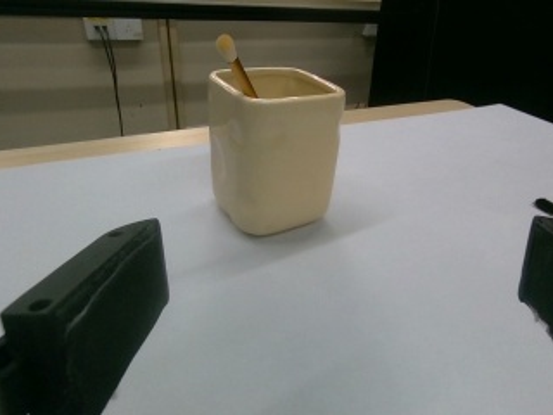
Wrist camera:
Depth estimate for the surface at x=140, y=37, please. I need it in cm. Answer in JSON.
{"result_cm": 130.2}
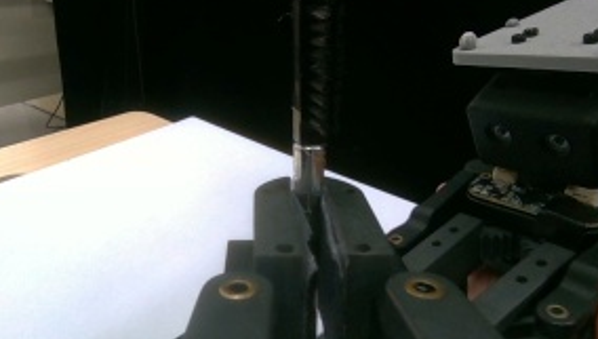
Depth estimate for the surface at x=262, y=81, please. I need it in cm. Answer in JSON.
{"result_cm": 125.6}
